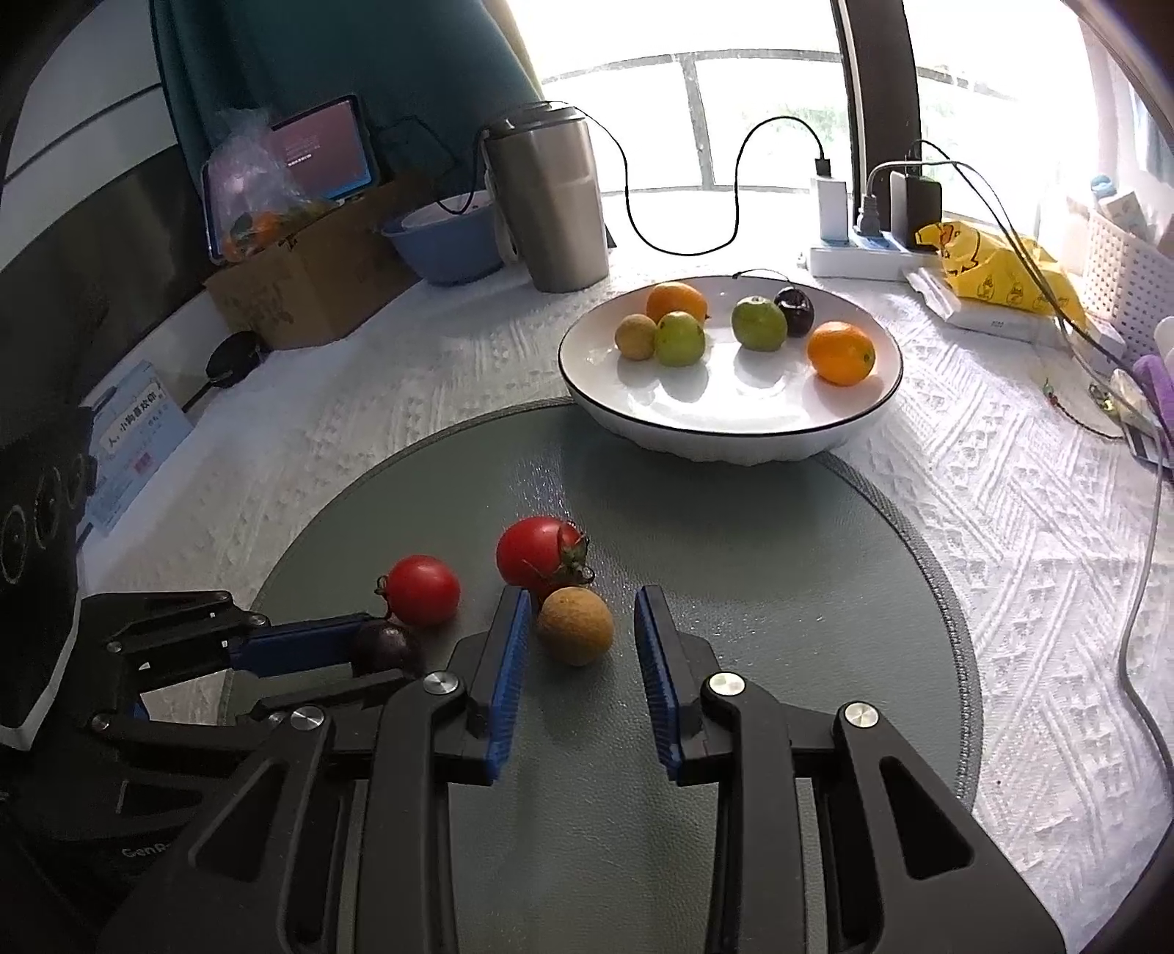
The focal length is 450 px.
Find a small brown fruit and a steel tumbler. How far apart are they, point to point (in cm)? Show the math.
Small brown fruit: at (574, 626), depth ≈ 13.0 cm
Steel tumbler: at (551, 206), depth ≈ 31.5 cm
Difference in the image plane ≈ 26.4 cm
Depth difference = 31.5 - 13.0 = 18.5 cm
Total distance = √(difference in the image plane² + depth difference²) = √(26.4² + 18.5²) = 32.2 cm
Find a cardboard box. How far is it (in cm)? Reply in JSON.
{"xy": [309, 287], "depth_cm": 36.4}
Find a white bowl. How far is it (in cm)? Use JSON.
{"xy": [734, 434], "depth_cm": 15.1}
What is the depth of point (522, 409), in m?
0.251
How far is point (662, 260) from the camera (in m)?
0.387
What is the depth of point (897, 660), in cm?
11.0
